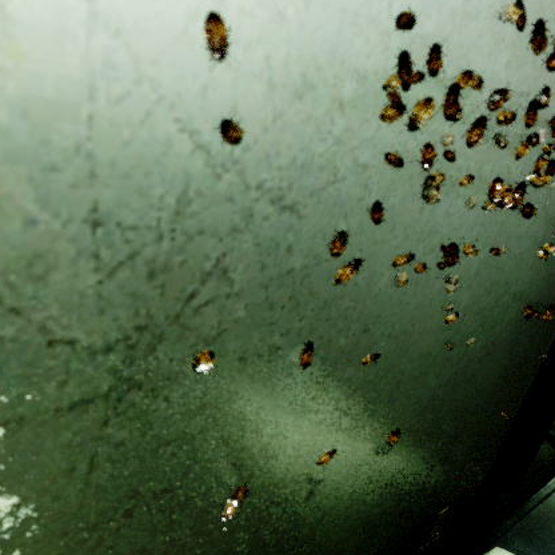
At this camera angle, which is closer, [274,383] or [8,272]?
[8,272]

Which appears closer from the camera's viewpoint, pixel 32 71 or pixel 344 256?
pixel 32 71

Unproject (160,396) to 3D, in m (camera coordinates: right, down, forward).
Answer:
(-0.15, 0.15, 0.53)

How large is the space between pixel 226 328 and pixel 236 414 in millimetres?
162

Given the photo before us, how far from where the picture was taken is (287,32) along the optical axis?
0.41 metres

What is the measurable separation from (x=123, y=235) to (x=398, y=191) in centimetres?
41

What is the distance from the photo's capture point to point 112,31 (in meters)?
0.31

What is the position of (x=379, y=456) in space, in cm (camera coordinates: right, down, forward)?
(22, 39, 103)

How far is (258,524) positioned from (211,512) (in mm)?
150

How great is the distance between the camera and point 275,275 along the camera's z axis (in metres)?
0.56

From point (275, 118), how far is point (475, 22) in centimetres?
34

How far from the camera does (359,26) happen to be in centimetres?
46

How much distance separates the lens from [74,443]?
48cm

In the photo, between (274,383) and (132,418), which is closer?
(132,418)

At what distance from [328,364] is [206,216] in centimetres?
38

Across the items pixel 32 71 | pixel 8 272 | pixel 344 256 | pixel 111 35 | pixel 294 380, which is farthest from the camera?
pixel 294 380

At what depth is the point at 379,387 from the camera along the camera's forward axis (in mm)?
881

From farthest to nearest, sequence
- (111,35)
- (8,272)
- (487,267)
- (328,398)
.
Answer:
(487,267), (328,398), (8,272), (111,35)

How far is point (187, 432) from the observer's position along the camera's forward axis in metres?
0.59

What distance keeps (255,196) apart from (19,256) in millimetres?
252

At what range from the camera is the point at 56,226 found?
354 mm

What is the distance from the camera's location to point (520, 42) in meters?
0.67

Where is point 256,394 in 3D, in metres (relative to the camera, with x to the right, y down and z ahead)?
(-0.04, 0.17, 0.65)
